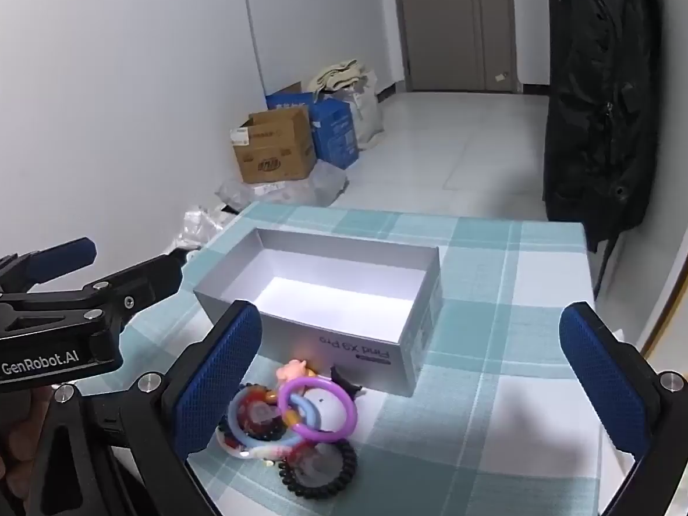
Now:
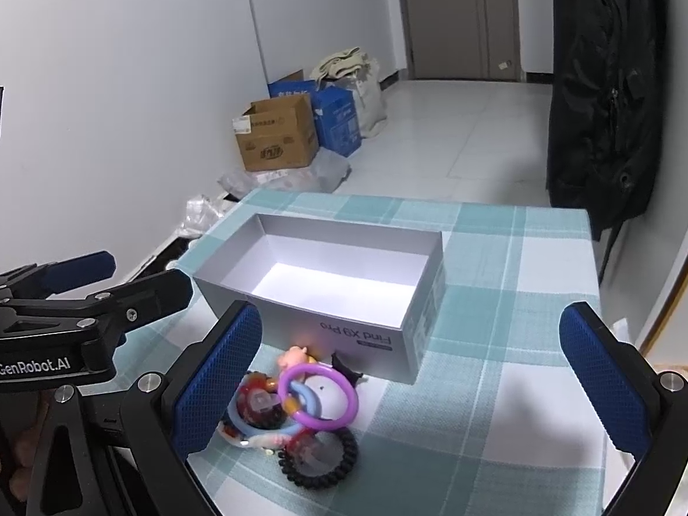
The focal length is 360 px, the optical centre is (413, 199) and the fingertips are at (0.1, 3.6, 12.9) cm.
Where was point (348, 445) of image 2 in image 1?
[348, 456]
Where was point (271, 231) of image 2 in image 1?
[270, 246]
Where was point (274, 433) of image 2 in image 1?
[274, 444]
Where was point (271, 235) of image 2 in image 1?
[270, 250]
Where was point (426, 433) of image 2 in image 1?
[424, 444]
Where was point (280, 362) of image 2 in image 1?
[280, 374]
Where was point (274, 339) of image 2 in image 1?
[273, 352]
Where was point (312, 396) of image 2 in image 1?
[312, 408]
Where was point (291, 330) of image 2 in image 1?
[291, 344]
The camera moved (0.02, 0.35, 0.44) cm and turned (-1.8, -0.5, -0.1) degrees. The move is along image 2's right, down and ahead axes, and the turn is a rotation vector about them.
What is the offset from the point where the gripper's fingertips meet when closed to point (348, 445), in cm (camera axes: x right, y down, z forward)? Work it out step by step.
In image 1: (348, 456)
Lens distortion: too large to triangulate
Depth by eye: about 17.7 cm
Right of the camera: about -3.9 cm
Down from the camera: about 14.8 cm
From the fingertips = (right, down, depth) - fingertips = (-3.9, 14.8, 17.7) - (0.1, 3.6, 12.9) = (-4.0, 11.2, 4.8) cm
If I closed now, would that point be between the fingertips? no
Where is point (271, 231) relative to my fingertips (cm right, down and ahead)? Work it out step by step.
In image 1: (270, 246)
Lens distortion: small
With the camera's turn undone = (270, 246) rotated by (1.8, 0.5, 0.1) degrees = (274, 234)
Shift in x = 274 - 271 = 3 px, too small to triangulate
Depth by eye: about 32.4 cm
Right of the camera: about -13.6 cm
Down from the camera: about 3.1 cm
From the fingertips = (right, down, depth) - fingertips = (-13.6, 3.1, 32.4) - (0.1, 3.6, 12.9) = (-13.7, -0.5, 19.5) cm
If I closed now, would that point be between the fingertips? no
